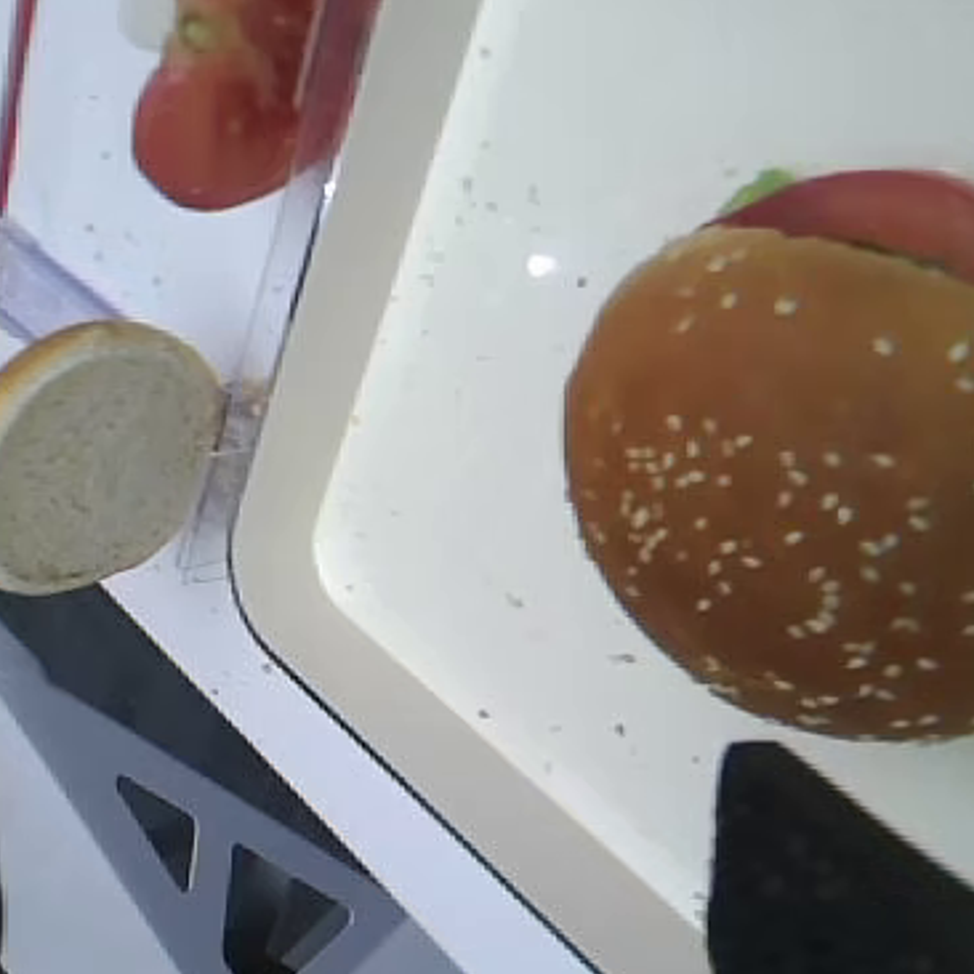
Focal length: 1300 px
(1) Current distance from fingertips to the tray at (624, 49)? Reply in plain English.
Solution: Around 21.2 centimeters to the tray at (624, 49).
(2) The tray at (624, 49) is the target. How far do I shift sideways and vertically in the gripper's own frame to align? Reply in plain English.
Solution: You'd move 5.9 centimeters right and 5.8 centimeters up.
